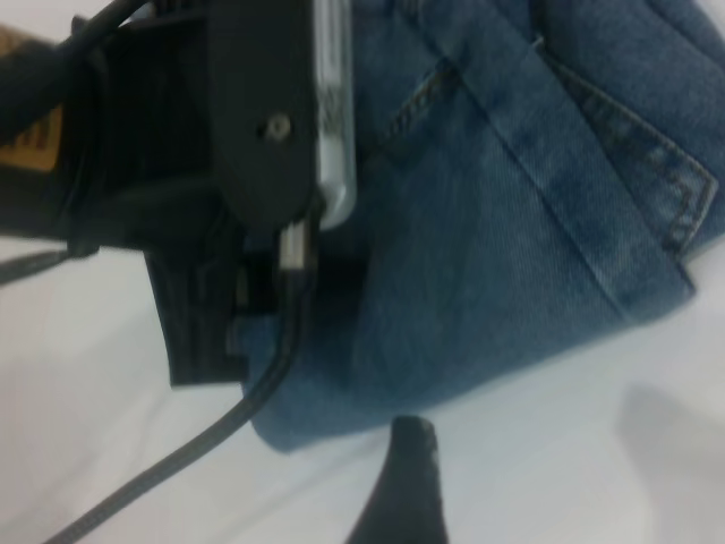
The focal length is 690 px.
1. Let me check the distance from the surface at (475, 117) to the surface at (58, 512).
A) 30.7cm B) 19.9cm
A) 30.7cm
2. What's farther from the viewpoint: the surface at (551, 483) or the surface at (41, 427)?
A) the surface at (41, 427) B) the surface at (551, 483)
A) the surface at (41, 427)
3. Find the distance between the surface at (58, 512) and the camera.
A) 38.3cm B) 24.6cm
A) 38.3cm
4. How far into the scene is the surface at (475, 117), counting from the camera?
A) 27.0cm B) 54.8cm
A) 27.0cm
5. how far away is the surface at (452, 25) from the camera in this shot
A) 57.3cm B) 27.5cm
B) 27.5cm
